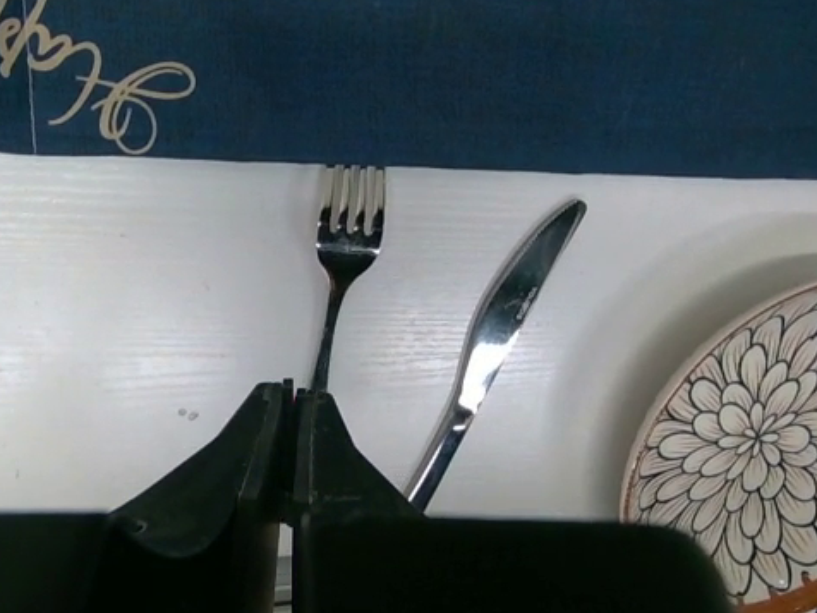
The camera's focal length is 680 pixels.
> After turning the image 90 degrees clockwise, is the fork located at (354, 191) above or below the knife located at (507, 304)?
above
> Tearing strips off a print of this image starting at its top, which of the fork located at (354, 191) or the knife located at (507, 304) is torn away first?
the fork
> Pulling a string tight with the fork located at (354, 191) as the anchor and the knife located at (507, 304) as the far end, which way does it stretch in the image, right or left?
right
